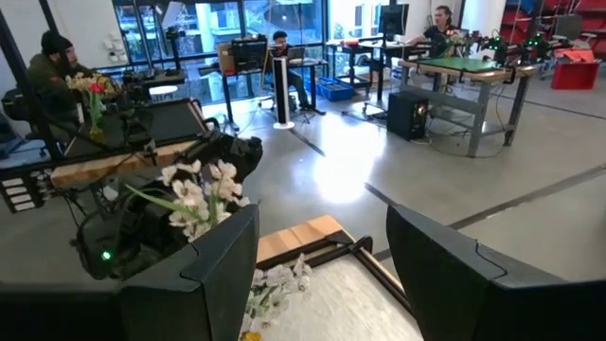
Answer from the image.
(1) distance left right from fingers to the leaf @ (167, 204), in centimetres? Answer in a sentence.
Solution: The lateral shift required before the jaws line up with the leaf @ (167, 204) is 20.4 cm left.
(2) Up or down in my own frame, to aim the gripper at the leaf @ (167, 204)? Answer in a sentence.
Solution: For pointing at the leaf @ (167, 204), the required vertical shift in the tool frame is down.
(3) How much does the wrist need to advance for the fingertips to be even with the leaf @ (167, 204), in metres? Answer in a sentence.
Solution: Projected onto the approach axis, the distance from the fingertips to the leaf @ (167, 204) comes to 0.298 m.
